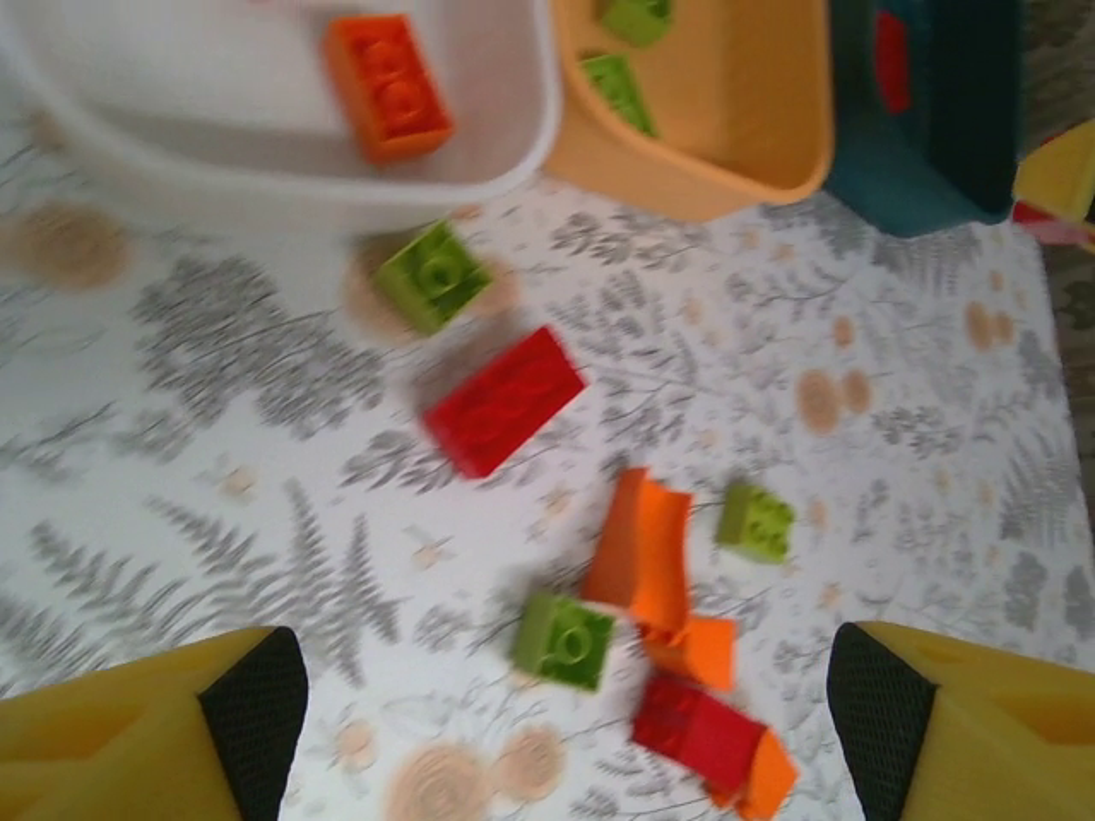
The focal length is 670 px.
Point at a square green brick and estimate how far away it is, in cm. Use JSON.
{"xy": [565, 637], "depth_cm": 26.5}
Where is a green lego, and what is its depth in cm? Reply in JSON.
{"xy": [755, 525], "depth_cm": 32.7}
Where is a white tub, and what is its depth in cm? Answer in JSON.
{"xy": [195, 103], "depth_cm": 23.3}
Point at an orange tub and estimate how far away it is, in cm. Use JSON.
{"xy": [736, 84], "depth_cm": 37.1}
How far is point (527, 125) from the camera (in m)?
0.237
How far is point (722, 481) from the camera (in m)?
0.347
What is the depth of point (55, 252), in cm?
20.8
